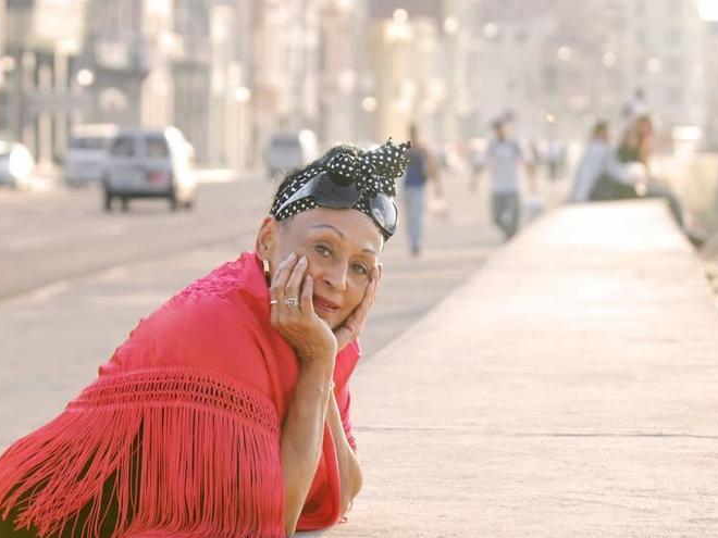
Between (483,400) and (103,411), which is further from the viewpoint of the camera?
(483,400)

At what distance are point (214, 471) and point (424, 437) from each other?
240 cm

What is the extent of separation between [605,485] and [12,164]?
5375 cm

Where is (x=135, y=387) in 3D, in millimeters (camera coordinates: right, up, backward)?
(-464, -246, -4720)

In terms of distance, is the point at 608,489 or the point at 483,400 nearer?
the point at 608,489

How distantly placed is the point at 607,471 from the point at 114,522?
197 cm

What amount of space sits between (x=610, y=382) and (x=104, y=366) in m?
4.25

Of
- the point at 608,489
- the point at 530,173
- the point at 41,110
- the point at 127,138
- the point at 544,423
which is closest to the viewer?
the point at 608,489

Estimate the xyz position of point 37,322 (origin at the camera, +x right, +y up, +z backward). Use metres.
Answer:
(-2.53, -0.42, -17.95)

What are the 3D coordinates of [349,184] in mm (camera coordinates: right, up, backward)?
(-20, 182, -4876)

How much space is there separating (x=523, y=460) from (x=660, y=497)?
757mm

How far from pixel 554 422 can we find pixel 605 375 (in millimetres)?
1670

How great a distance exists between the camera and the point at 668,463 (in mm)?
6420

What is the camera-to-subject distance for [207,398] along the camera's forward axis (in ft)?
15.4

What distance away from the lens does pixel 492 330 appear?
11.2 m

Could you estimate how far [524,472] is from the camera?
6.23 m

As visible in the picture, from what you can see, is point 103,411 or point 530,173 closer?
point 103,411

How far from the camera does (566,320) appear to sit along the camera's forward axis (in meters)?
11.9

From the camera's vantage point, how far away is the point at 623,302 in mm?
13226

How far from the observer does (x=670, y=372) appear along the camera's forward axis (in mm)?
9112

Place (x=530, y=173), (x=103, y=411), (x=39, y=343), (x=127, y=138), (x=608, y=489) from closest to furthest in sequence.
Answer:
(x=103, y=411) < (x=608, y=489) < (x=39, y=343) < (x=530, y=173) < (x=127, y=138)

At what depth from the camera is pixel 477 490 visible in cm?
587

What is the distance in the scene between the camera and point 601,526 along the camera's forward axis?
17.5 ft
